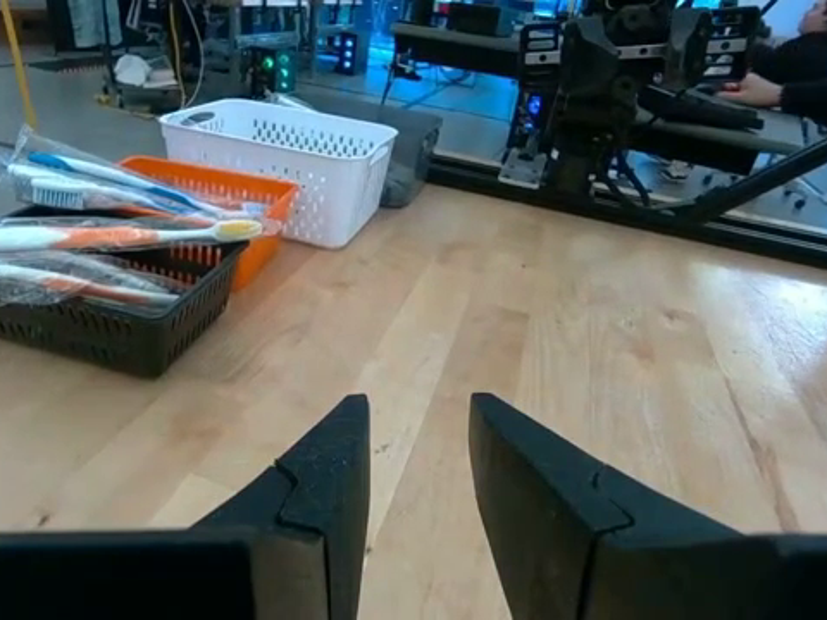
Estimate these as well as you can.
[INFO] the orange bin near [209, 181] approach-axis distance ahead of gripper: 15.6 inches
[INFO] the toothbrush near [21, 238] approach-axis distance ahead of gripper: 8.2 inches
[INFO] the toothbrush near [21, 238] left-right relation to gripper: Left
